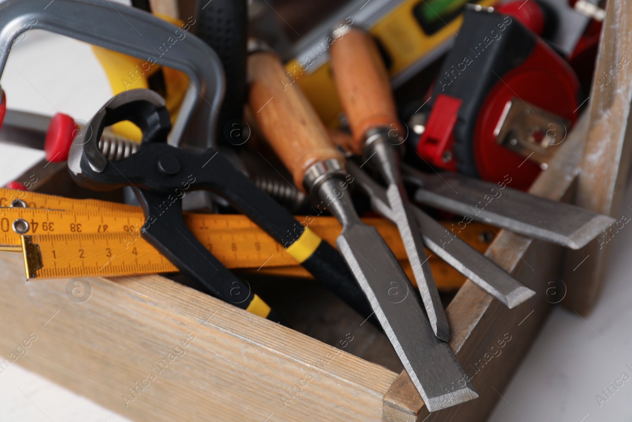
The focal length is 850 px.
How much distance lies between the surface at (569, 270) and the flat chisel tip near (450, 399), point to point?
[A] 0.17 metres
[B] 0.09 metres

[A] 0.17 metres

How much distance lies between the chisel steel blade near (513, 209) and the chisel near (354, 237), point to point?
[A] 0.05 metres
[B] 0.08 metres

[B] 0.08 metres

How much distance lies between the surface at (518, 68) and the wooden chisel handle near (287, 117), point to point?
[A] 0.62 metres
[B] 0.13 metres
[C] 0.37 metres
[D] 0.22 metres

[B] 0.13 metres

